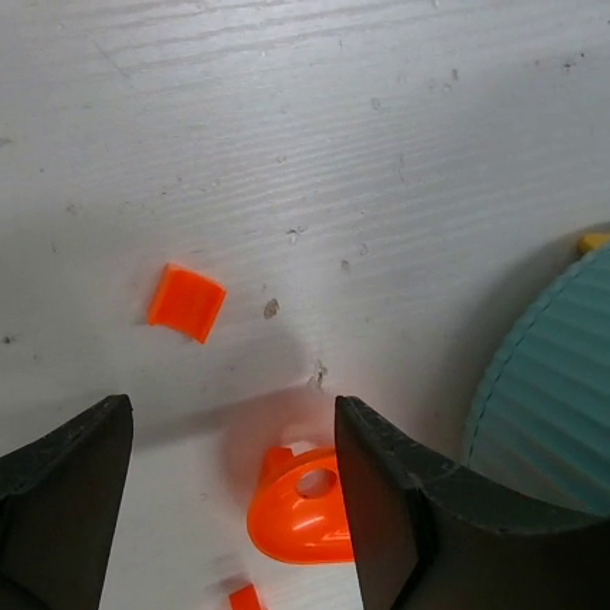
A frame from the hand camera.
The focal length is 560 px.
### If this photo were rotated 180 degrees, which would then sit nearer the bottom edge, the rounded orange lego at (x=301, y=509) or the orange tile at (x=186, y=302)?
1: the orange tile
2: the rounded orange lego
1

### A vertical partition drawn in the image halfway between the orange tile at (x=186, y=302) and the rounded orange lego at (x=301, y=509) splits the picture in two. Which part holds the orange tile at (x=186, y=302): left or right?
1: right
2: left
2

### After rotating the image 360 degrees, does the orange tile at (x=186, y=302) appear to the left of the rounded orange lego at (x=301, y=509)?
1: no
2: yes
2

